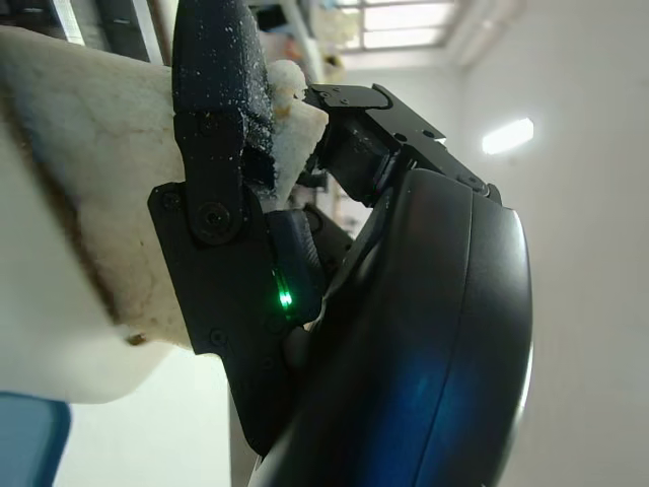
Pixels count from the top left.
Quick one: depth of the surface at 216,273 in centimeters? ~7.4 centimeters
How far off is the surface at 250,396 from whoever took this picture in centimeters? ~7.4 centimeters
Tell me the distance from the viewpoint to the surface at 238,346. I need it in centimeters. ~7.4 centimeters
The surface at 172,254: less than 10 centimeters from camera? yes
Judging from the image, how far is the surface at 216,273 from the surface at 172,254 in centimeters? ~1.2 centimeters
